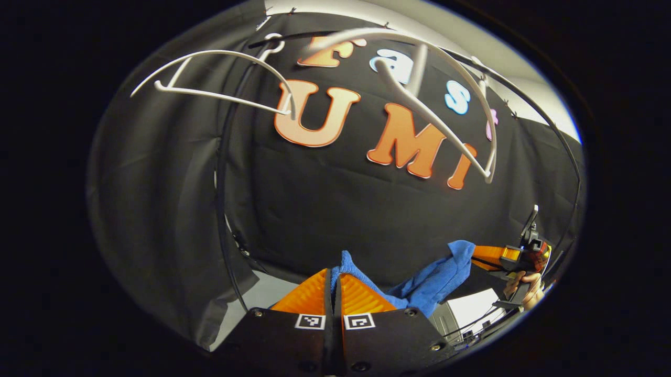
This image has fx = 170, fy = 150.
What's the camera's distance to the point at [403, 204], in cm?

71.4 cm, roughly.

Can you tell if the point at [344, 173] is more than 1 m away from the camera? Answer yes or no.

No

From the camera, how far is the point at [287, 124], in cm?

Maybe 59.4 cm.

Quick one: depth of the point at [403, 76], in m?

Maybe 0.528 m.

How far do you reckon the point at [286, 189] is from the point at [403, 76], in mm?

I get 793 mm.

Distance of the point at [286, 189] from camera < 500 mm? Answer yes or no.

No

